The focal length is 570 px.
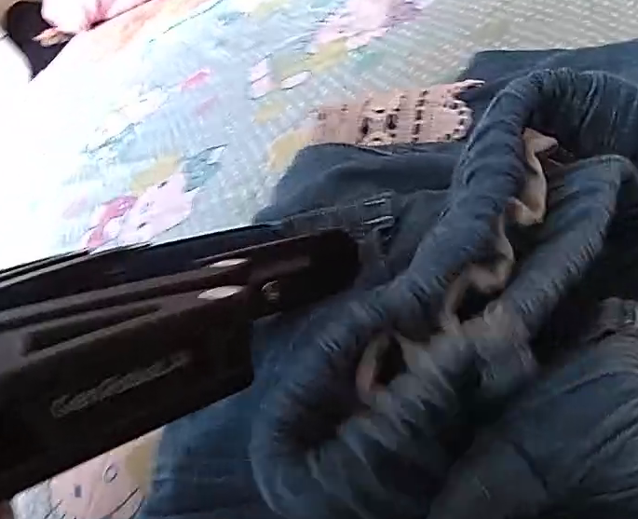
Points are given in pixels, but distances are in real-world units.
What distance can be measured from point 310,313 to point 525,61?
0.461 ft

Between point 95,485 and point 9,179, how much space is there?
524 millimetres

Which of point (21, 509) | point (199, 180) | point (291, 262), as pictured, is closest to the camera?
point (291, 262)

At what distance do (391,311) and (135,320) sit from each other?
44 mm

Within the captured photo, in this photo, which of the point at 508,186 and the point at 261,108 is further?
the point at 261,108

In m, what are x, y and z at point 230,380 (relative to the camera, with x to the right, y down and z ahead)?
(-0.016, 0.021, 0.097)

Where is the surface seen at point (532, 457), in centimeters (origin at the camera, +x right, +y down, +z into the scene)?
(3.6, 3.3, 8.9)

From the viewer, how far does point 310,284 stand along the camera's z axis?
129 millimetres

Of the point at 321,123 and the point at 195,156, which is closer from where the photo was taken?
the point at 321,123

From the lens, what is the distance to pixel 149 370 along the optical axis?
0.088m

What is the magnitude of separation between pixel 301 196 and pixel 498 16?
0.164 m

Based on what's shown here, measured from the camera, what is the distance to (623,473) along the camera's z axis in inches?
3.22

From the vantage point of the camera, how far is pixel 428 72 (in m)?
0.264

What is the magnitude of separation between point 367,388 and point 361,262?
0.136ft

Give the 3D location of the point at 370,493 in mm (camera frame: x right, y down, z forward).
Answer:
(9, 43, 98)

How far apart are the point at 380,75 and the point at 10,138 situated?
71.7 cm

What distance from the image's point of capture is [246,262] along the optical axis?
124 millimetres

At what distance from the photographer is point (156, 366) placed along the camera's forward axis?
8.9 cm

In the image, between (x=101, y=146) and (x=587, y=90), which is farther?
(x=101, y=146)

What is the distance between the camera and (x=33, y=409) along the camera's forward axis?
0.251 ft

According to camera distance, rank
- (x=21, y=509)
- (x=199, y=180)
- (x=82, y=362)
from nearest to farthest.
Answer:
(x=82, y=362) < (x=21, y=509) < (x=199, y=180)

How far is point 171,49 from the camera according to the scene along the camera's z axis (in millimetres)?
538

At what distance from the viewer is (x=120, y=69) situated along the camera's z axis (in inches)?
23.83
